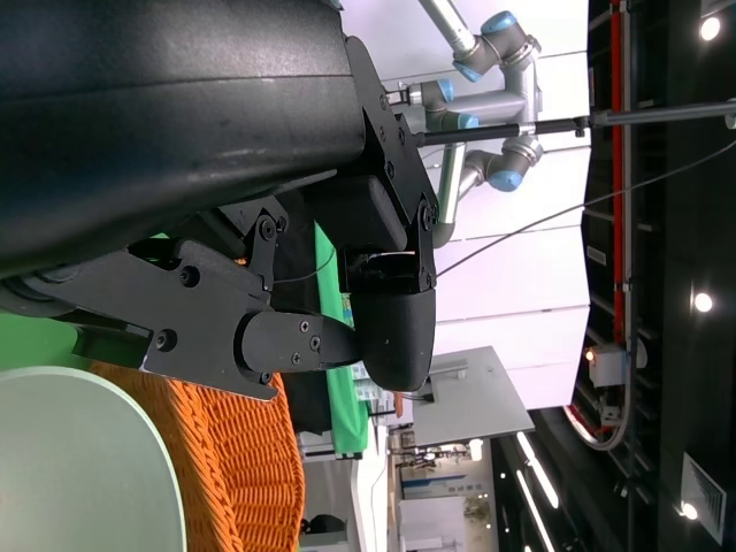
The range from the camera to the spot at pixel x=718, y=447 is 3.5 meters.
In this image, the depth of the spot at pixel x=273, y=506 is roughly 0.5 meters.
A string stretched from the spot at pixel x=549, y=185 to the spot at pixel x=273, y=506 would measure 1.9 meters.
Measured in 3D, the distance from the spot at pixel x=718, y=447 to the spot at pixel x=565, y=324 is 2.4 meters.
